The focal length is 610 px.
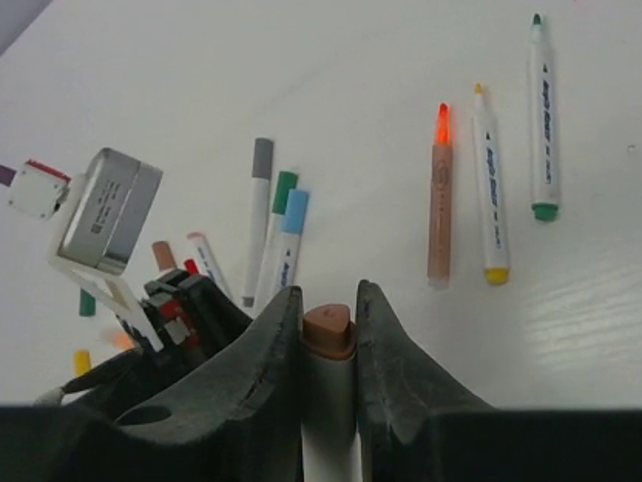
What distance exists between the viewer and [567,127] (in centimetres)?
30.3

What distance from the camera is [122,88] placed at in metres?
0.606

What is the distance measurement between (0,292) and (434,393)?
746mm

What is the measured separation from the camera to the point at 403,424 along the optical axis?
6.9 centimetres

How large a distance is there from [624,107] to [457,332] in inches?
5.61

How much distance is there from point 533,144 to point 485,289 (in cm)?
8.0

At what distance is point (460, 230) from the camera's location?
336mm

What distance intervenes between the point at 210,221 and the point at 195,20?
190 millimetres

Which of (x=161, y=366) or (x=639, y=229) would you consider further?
(x=639, y=229)

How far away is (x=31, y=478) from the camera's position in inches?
1.30

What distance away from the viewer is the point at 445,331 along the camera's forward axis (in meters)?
0.334

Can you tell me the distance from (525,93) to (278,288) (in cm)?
19.9

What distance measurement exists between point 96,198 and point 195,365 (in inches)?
2.81

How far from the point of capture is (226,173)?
47.9 centimetres

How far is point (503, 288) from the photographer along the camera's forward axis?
0.314 metres

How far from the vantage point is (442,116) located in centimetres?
34.9

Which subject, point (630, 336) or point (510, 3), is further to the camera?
point (510, 3)

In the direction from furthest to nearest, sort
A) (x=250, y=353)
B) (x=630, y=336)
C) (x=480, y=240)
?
1. (x=480, y=240)
2. (x=630, y=336)
3. (x=250, y=353)

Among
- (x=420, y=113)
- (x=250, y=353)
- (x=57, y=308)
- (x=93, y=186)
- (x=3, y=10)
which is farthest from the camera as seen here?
(x=3, y=10)

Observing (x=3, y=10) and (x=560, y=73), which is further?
(x=3, y=10)

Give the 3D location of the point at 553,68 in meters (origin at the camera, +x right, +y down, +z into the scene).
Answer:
(0.122, -0.091, 0.311)

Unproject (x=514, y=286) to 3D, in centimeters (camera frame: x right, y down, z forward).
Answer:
(10.0, 2.3, 31.0)

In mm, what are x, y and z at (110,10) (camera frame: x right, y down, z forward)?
(-224, -245, 649)
